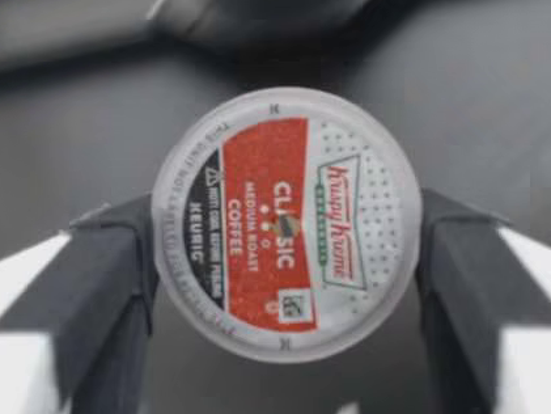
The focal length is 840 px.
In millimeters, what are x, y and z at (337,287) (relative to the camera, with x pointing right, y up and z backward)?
(9, -11, -118)

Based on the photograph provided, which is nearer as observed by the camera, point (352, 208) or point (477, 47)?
point (352, 208)

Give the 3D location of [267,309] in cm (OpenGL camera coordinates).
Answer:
(-0.1, -1.5, -11.8)

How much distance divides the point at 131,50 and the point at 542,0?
306 millimetres

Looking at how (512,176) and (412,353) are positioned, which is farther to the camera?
(512,176)

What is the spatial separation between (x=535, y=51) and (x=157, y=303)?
0.300 metres

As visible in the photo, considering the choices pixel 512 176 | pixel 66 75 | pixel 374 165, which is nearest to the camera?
pixel 374 165

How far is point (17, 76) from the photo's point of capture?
664 millimetres

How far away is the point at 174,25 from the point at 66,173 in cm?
12.9

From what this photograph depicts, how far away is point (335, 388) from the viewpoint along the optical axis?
0.410m

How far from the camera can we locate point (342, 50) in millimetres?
602

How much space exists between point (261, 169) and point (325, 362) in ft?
1.036

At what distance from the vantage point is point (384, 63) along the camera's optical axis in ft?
1.907

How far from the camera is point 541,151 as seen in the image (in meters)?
0.492

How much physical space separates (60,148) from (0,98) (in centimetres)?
9.7

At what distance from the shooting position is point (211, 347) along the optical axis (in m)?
0.443

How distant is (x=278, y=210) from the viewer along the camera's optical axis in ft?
0.389

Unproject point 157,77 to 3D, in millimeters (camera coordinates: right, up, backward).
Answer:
(-88, 96, -624)

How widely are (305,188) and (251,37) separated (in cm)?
47.2

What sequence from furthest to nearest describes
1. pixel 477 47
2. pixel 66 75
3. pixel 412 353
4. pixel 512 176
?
pixel 66 75 > pixel 477 47 > pixel 512 176 > pixel 412 353

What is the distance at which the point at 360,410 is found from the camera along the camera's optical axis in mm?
398

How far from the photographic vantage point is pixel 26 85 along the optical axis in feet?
2.138
